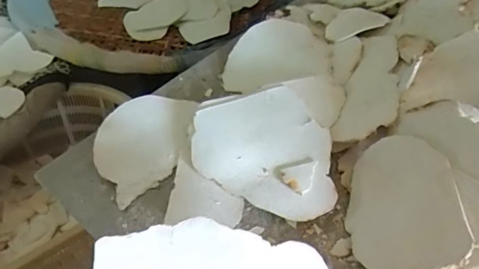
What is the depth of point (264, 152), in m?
0.47
